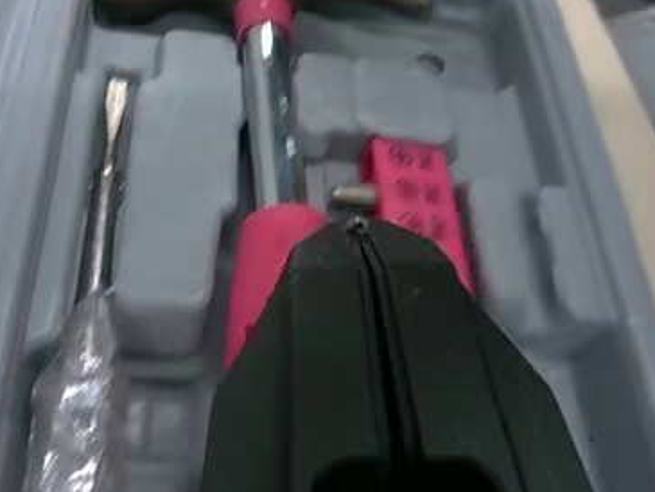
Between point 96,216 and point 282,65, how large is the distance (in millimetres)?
51

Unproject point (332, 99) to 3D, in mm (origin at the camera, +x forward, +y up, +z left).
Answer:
(147, 31, -1)

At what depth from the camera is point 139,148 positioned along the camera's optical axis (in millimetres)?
128

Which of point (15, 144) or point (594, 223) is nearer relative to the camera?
point (15, 144)

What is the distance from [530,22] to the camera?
178 mm

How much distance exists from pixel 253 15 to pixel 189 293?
6.7 centimetres

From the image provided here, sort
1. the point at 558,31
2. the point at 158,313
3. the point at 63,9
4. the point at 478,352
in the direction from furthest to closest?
the point at 558,31 > the point at 63,9 > the point at 158,313 > the point at 478,352

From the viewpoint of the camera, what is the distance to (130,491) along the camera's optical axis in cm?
10.8

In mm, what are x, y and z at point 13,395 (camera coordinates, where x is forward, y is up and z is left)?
(108, -23, 48)

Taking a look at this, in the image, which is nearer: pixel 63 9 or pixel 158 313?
pixel 158 313

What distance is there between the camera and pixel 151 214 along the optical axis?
0.12 meters

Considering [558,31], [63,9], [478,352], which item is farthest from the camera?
[558,31]

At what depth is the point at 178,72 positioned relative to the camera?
0.467ft

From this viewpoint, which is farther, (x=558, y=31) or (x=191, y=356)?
(x=558, y=31)

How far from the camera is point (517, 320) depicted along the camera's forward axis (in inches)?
5.30

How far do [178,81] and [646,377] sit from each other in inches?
4.22

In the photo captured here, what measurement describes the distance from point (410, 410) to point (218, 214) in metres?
0.07

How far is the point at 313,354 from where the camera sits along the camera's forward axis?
0.219 ft

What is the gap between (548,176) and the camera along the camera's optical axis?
0.516 feet

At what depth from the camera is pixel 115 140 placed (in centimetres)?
13.0

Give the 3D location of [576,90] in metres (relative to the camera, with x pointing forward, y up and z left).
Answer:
(0.169, 0.037, -0.060)

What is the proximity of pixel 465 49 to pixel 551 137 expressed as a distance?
0.104ft

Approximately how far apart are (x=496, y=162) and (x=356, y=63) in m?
0.04
